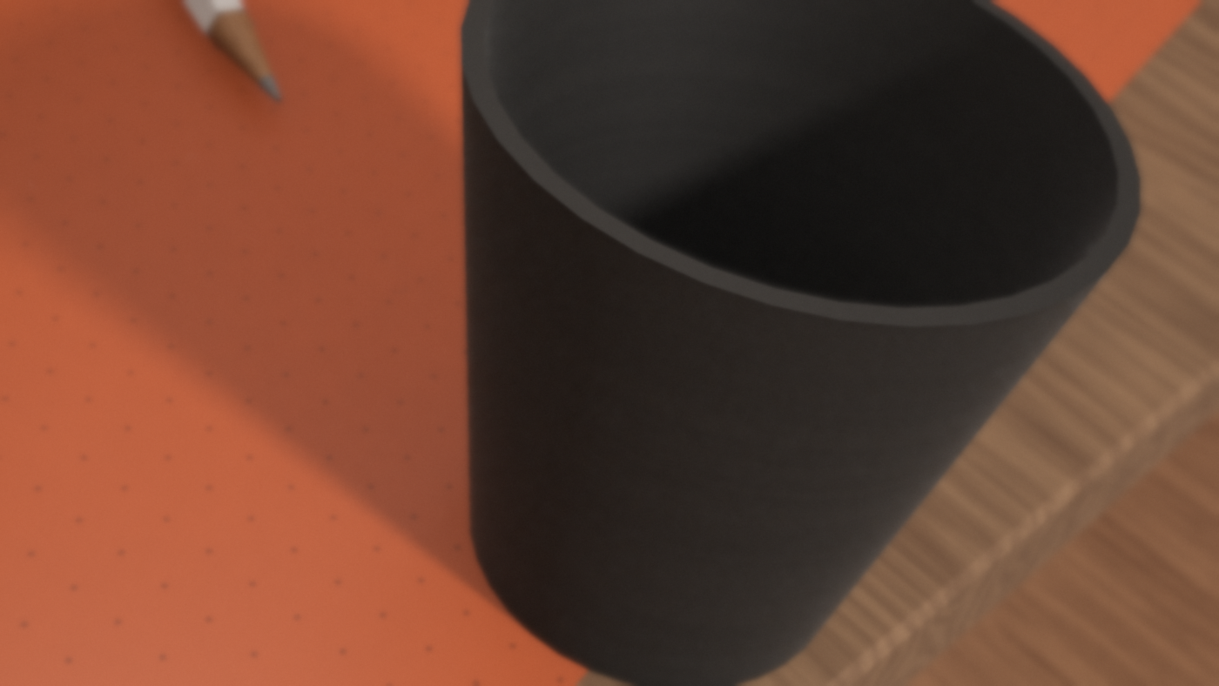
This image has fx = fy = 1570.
1. In terms of distance to the camera, which is greater: the cup located at x=718, y=397 or pixel x=344, y=84?
[a] the cup located at x=718, y=397
[b] pixel x=344, y=84
[b]
2. Which has more distance from the camera: pixel x=94, y=539 or pixel x=1022, y=354?
[a] pixel x=94, y=539
[b] pixel x=1022, y=354
[a]
3. depth of pixel x=316, y=381
[a] 12 centimeters
[b] 6 centimeters
[c] 26 centimeters
[d] 3 centimeters
[c]
4. Checking: how far is pixel x=389, y=63 from my camera right now?
[a] 21 centimeters
[b] 34 centimeters
[b]
5. How far off is pixel x=470, y=380 from whoever took this picture?
[a] 44 centimeters
[b] 22 centimeters
[b]
6. What distance is pixel x=505, y=224 from the camera at?
[a] 11 centimeters
[b] 18 centimeters
[b]
7. Any idea how far the cup located at x=718, y=397 is from pixel x=94, y=539?
[a] 42 centimeters
[b] 21 centimeters
[c] 11 centimeters
[d] 84 centimeters
[c]
8. Distance between pixel x=470, y=380 and pixel x=1022, y=354 please
[a] 2 centimeters
[b] 1 centimeter
[c] 8 centimeters
[d] 4 centimeters
[c]
